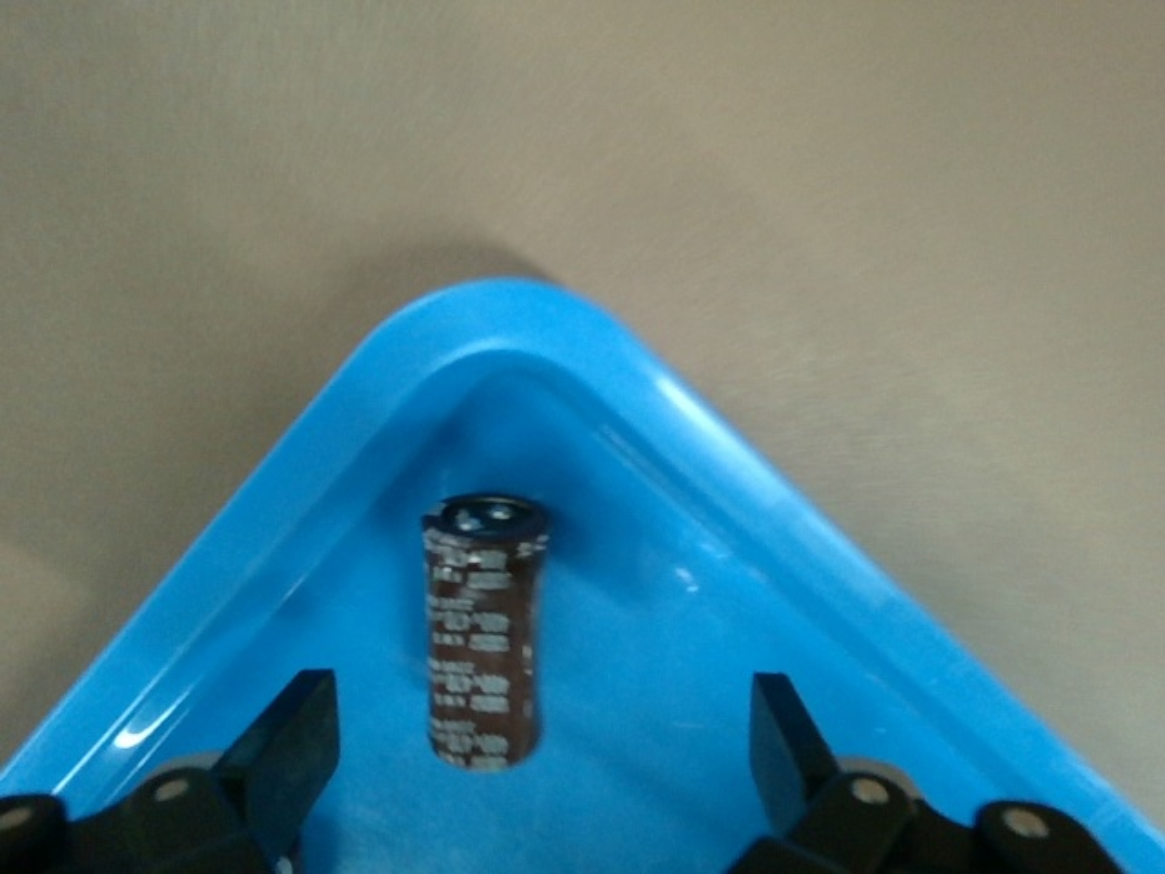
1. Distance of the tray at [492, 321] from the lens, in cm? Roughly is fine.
The camera is 14 cm from the tray at [492, 321].
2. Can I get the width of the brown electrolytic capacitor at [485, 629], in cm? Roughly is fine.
Close to 2 cm.
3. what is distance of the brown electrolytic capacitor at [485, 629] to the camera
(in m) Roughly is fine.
It's 0.16 m away.
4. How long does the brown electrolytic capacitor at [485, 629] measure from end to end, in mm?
I'd say 66 mm.
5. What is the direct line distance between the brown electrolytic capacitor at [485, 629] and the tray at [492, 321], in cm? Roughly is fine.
Straight line: 7 cm.
